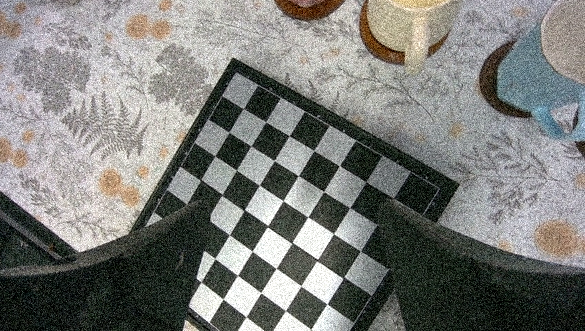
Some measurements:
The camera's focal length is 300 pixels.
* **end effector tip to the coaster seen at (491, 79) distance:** 32.1 cm
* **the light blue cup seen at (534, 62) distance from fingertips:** 25.4 cm
